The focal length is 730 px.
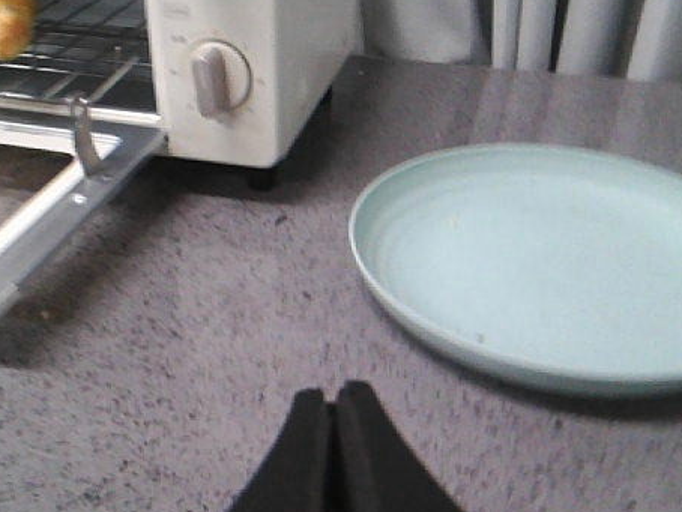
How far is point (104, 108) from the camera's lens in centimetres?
42.2

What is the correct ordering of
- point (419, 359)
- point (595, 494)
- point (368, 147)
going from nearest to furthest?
point (595, 494), point (419, 359), point (368, 147)

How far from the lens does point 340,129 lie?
522 millimetres

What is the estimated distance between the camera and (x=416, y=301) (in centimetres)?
34.1

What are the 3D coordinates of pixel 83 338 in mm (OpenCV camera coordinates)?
(-112, 36, 322)

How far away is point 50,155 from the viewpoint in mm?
468

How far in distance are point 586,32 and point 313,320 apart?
0.42m

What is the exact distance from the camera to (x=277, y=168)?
43.9 centimetres

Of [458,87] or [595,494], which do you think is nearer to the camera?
[595,494]

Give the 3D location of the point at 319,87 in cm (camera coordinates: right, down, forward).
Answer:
(-1.4, -11.0, 47.7)

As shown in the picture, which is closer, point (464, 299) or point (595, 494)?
point (595, 494)

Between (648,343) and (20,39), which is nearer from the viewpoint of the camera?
(648,343)

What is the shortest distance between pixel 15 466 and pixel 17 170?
242mm

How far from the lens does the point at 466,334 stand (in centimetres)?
32.2

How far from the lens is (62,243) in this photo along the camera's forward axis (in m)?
0.33

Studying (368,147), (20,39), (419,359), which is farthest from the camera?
(368,147)

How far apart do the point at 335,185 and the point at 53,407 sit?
0.723 ft

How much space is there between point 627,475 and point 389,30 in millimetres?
504

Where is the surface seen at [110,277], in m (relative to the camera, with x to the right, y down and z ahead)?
(-0.113, 0.010, 0.362)

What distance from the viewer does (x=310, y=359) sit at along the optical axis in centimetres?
31.3

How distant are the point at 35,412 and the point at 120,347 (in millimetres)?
45

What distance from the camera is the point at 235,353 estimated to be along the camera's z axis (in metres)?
0.32

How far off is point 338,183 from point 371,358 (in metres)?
0.16
